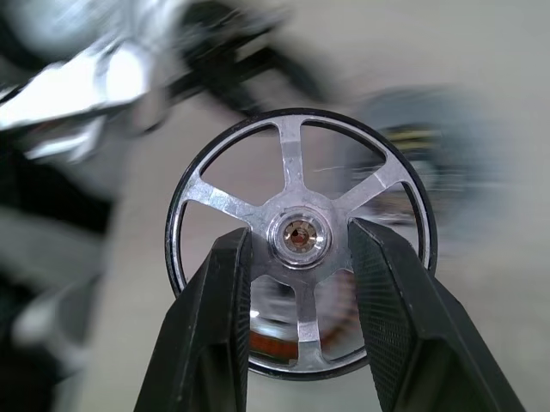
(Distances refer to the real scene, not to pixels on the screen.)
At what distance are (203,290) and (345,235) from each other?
0.149ft

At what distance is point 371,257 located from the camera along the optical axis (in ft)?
0.26

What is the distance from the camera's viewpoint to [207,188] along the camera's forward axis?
0.10 meters

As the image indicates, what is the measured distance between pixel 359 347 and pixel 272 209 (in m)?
0.05

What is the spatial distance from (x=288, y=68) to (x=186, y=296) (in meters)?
0.17

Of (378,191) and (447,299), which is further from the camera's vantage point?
(378,191)

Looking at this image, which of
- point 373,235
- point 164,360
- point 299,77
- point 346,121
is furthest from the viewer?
point 299,77

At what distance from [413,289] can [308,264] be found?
0.03 m

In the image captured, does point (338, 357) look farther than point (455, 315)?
Yes

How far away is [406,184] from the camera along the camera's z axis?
0.10 m

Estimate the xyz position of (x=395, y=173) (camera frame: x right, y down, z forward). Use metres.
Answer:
(0.037, -0.010, 0.101)

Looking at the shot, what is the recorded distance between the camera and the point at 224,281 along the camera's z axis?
0.07 metres

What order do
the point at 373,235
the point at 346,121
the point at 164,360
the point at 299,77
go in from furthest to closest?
1. the point at 299,77
2. the point at 346,121
3. the point at 373,235
4. the point at 164,360

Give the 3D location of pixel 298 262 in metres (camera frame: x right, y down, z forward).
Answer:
(0.008, 0.016, 0.094)

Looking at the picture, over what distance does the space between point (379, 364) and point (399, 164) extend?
57mm

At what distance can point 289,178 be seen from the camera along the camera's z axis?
10.2 cm

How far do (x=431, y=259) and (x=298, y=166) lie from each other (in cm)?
5.0

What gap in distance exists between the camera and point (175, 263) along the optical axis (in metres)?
0.10

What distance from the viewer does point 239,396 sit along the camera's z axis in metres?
0.07

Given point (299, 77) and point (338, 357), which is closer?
point (338, 357)

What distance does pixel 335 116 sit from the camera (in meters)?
0.10

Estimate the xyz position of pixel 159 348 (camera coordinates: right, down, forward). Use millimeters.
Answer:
(-20, 26, 60)

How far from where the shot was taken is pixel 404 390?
0.06 metres
